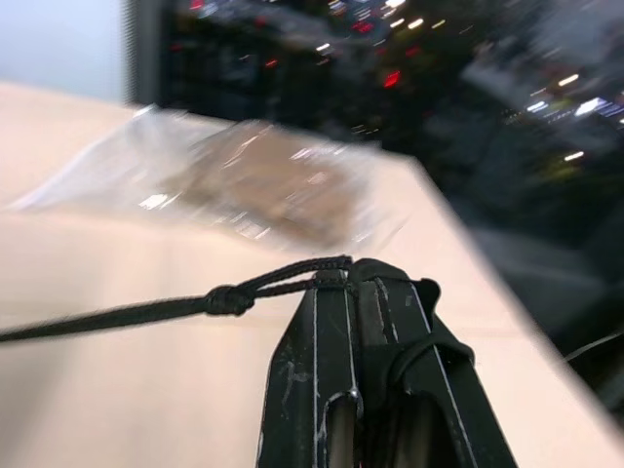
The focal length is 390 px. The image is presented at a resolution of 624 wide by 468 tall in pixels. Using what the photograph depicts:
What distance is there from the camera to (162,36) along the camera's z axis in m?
0.88

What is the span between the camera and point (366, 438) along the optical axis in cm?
6.2

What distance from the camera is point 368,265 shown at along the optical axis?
91 mm

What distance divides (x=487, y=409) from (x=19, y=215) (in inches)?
16.03

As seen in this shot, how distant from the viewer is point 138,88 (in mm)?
883

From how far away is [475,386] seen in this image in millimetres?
61

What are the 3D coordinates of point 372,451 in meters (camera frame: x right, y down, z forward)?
(0.011, 0.036, 0.063)

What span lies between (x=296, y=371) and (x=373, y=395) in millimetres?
13

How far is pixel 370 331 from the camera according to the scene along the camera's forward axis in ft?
0.23

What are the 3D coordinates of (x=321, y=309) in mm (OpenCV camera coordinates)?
(2, 14, 74)

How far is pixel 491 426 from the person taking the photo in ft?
0.18

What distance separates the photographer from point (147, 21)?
83.9cm

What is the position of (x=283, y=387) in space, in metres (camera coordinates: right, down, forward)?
(-0.004, 0.024, 0.062)

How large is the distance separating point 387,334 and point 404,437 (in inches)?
0.65

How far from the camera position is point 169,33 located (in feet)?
3.00
